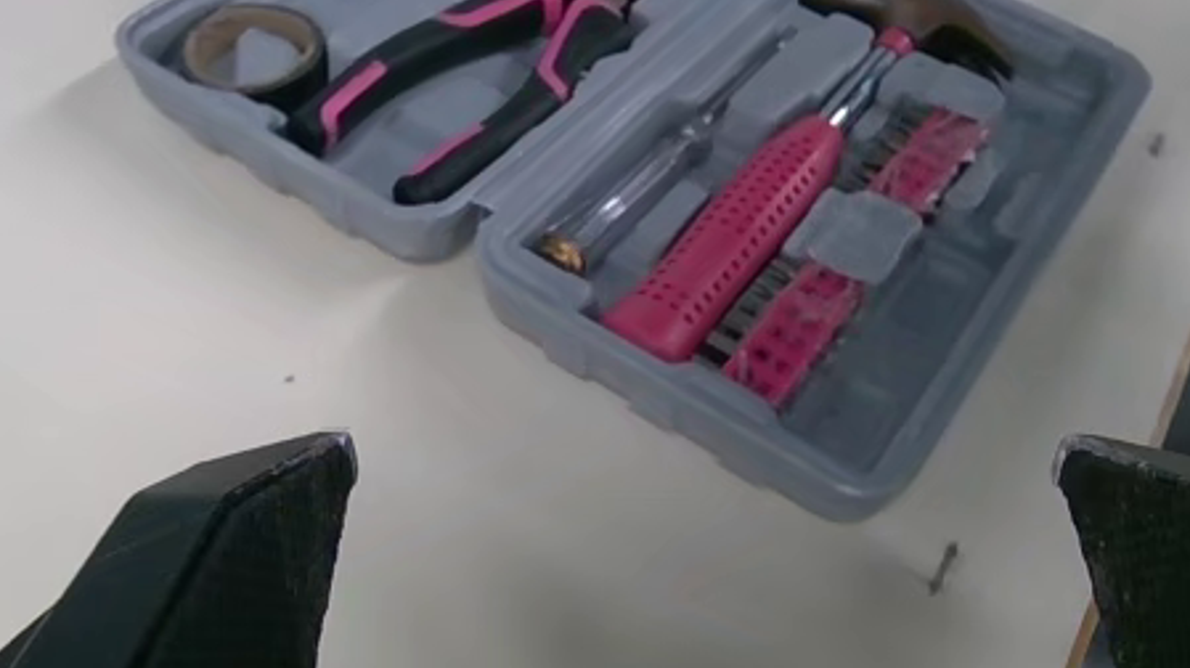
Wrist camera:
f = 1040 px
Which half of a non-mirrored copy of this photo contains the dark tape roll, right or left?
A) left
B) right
A
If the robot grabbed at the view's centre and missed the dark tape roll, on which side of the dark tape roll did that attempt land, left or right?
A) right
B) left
A
